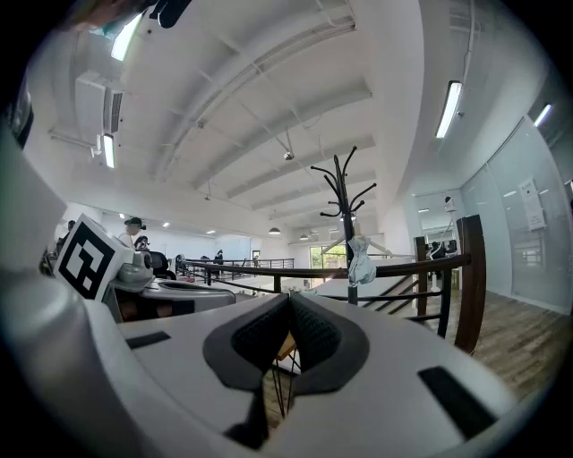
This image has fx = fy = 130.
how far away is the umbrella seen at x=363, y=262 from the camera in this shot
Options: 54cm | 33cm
54cm
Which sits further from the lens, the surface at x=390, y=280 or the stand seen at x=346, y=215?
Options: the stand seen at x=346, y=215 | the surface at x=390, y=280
the surface at x=390, y=280
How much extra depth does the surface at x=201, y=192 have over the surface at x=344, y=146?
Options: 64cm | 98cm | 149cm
149cm
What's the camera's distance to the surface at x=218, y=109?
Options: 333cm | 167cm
167cm
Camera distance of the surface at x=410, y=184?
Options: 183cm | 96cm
183cm
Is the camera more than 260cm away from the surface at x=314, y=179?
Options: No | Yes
Yes
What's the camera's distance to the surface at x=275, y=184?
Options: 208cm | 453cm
453cm
